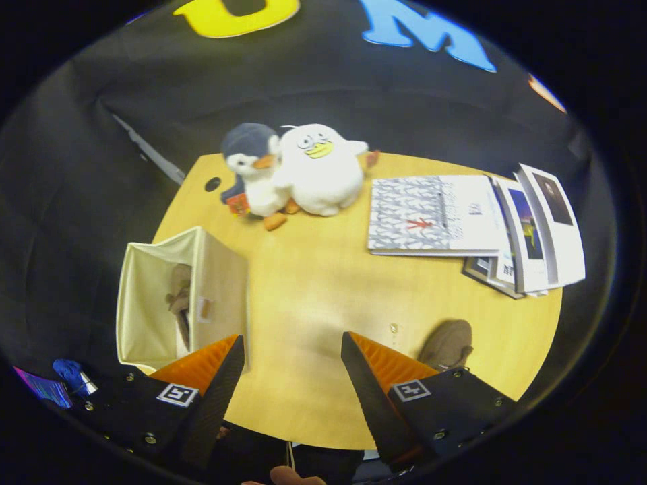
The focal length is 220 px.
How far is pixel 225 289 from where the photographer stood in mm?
325

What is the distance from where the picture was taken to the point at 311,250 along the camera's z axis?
43.5cm

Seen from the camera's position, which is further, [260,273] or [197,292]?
[260,273]

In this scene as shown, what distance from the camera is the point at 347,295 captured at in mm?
388

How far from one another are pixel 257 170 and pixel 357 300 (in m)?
0.311

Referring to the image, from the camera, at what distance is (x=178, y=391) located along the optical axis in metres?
0.055

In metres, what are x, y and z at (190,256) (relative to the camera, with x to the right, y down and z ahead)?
(-0.249, 0.030, 0.362)

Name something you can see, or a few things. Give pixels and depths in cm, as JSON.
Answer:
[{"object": "cream fabric storage box", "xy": [150, 303], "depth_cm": 33.0}, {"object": "table", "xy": [312, 296], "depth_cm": 39.4}]

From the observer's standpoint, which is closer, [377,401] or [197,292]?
[377,401]

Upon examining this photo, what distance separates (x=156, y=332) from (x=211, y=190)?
45.3 centimetres

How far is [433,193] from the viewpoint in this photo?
38.5cm

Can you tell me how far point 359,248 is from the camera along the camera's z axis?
425 millimetres

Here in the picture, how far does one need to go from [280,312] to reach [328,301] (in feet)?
0.307

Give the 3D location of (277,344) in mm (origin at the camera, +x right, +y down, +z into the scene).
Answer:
(-79, 215, 359)

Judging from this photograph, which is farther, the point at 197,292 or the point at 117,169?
the point at 117,169

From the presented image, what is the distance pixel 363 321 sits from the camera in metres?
0.363

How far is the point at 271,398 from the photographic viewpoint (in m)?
0.307

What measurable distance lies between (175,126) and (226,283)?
2.287ft
